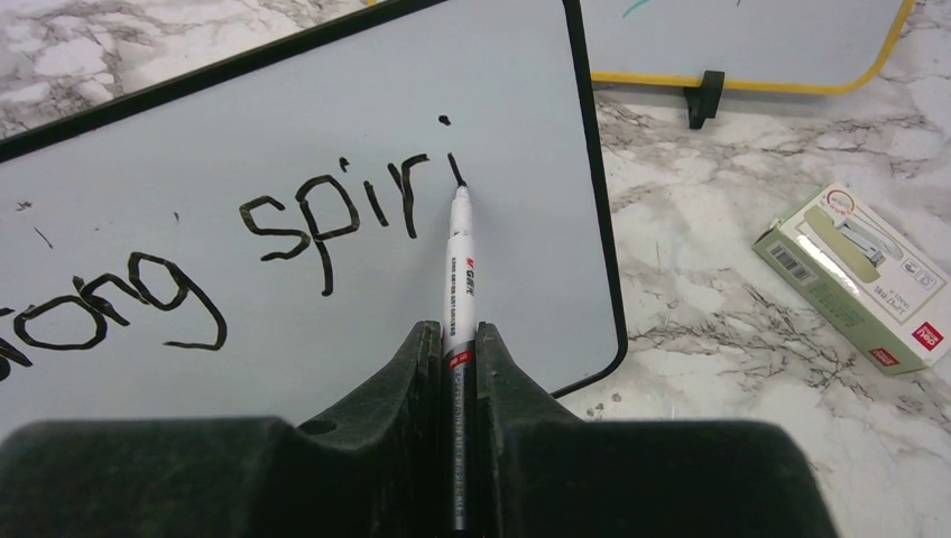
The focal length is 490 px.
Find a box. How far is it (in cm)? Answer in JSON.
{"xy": [840, 254], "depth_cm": 28.8}
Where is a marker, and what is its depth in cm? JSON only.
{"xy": [463, 297], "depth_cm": 14.5}
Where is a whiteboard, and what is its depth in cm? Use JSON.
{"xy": [242, 341], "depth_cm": 20.8}
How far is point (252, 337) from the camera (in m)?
0.208
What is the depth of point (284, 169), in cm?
17.2
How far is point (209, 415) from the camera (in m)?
0.226
